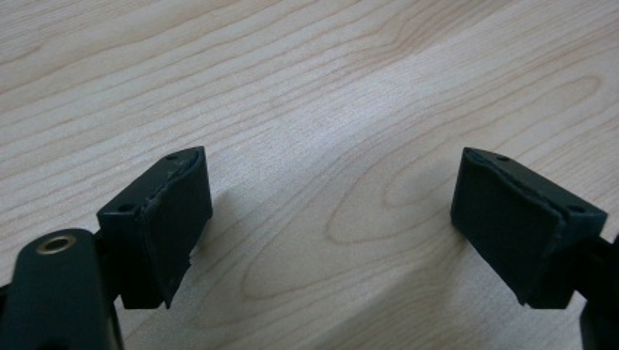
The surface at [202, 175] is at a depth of 3 inches.
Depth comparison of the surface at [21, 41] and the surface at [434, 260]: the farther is the surface at [21, 41].
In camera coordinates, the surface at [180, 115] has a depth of 5 inches.
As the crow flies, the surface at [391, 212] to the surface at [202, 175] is 2 inches.
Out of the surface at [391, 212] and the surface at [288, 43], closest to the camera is the surface at [391, 212].
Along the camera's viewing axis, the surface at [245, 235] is 4 inches out.
